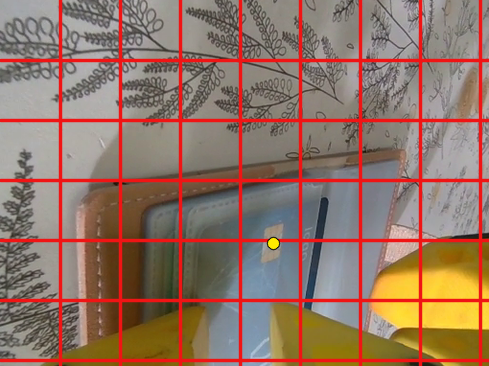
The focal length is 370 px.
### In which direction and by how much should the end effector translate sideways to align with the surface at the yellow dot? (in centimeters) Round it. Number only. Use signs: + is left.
-1

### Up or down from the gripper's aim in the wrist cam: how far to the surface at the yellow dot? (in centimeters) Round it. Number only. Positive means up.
+1

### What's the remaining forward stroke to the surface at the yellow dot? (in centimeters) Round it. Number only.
2

